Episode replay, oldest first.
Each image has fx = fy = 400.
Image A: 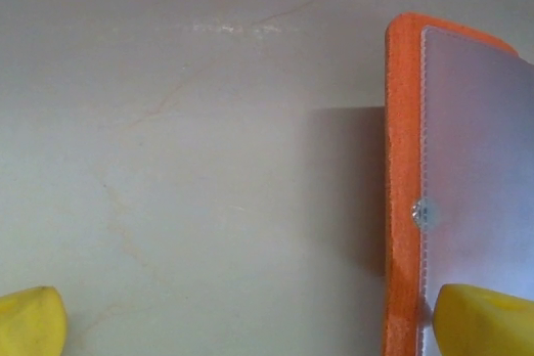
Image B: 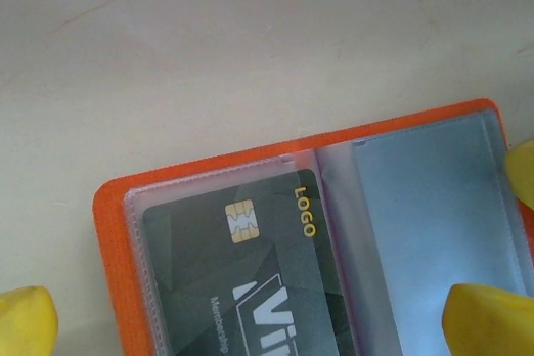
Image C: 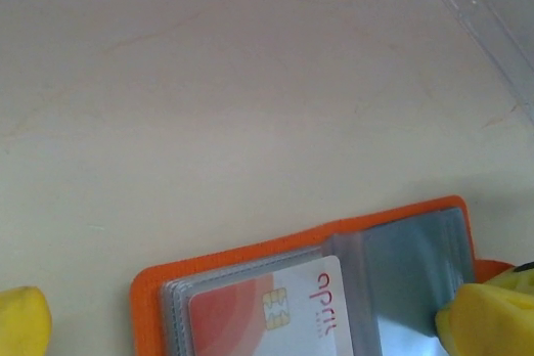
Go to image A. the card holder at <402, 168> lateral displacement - 3.7 centimeters to the right
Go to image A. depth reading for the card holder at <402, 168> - 9.8 centimeters
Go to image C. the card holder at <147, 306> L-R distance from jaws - 3.0 centimeters to the left
